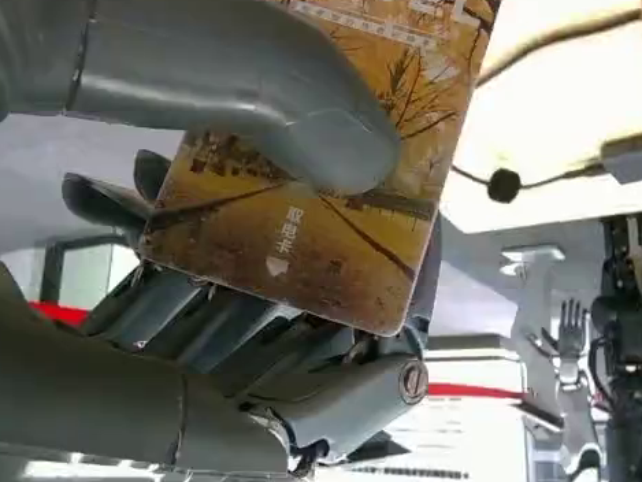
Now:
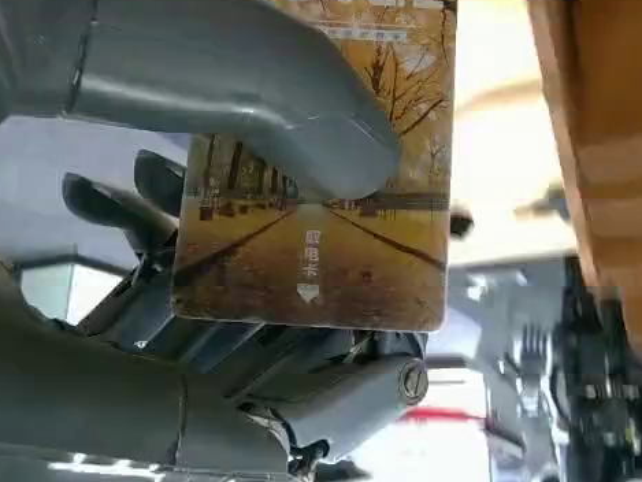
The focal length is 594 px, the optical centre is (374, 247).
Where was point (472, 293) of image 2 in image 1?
[508, 271]
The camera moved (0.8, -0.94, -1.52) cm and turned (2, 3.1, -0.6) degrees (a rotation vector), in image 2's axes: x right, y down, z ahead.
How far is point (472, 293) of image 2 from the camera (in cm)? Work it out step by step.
Match in image 1: (508, 271)
Lens distortion: small
Corrected for the turn = (508, 271) rotated by (-2, -3.1, 0.6) degrees = (474, 293)
Disparity in x = 474 − 472 = 2 px, too small to triangulate
Depth ≈ 403.1 cm
